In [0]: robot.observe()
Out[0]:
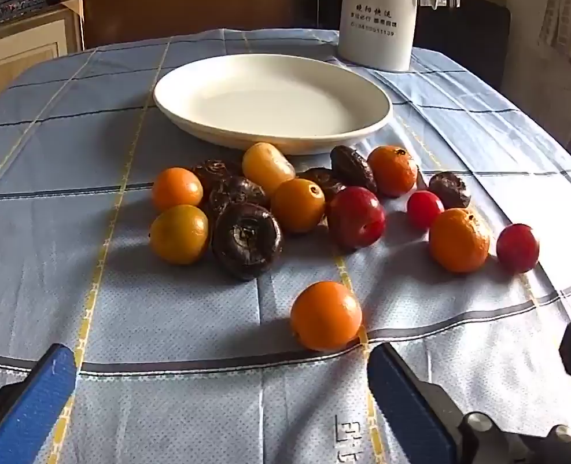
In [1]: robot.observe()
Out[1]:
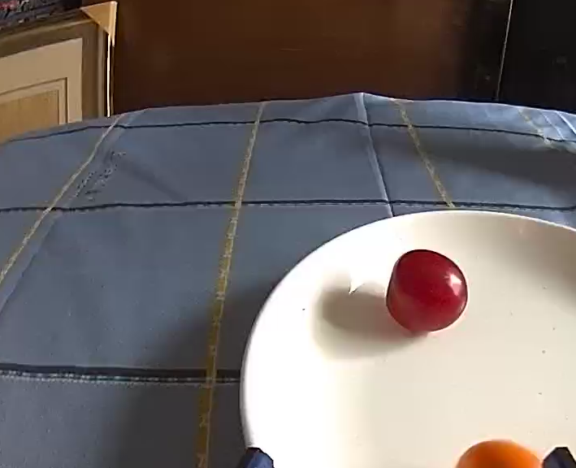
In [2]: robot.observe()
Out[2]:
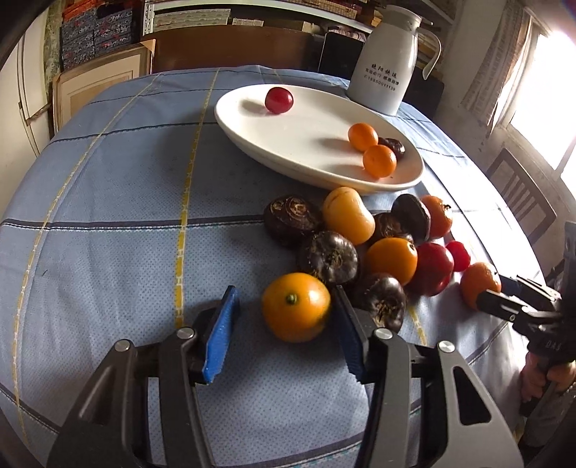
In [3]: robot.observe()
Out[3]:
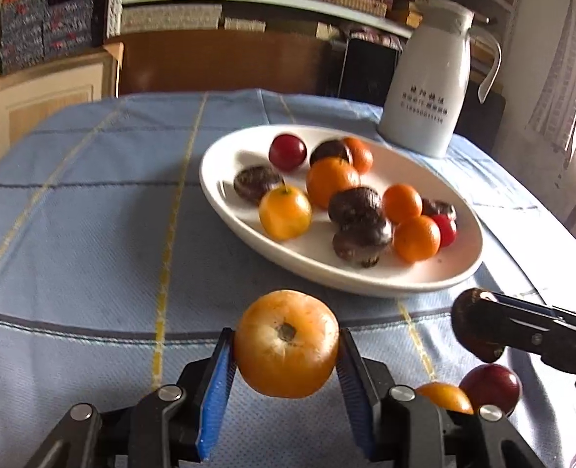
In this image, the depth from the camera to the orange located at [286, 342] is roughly 10.1 centimetres.
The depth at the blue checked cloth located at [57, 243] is 18.7 centimetres.
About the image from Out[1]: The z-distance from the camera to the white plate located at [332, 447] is 17.7 centimetres.
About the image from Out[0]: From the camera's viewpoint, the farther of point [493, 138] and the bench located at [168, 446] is point [493, 138].
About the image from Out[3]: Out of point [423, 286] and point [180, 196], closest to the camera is point [423, 286].
